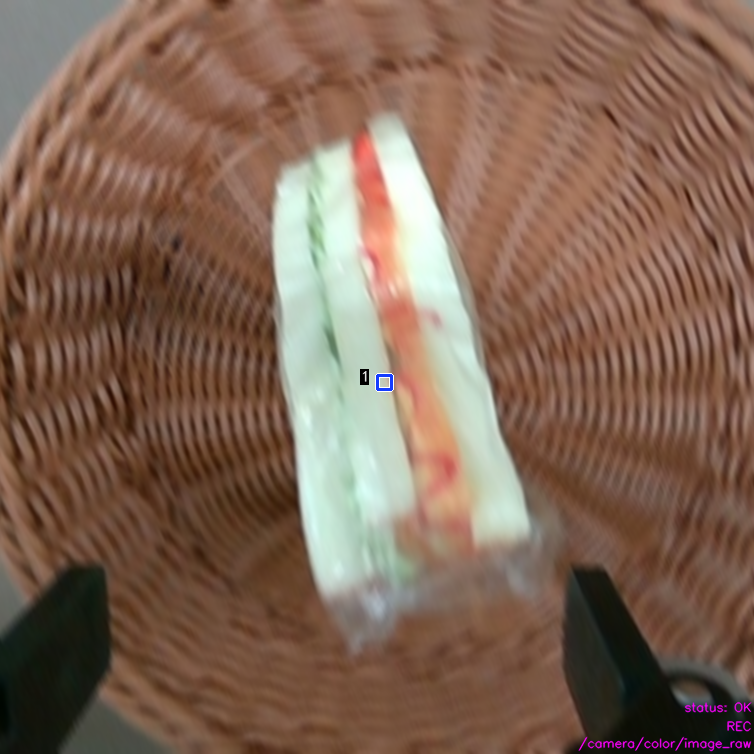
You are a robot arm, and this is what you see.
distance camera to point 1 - 18.6 cm.
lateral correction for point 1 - 0.8 cm right.
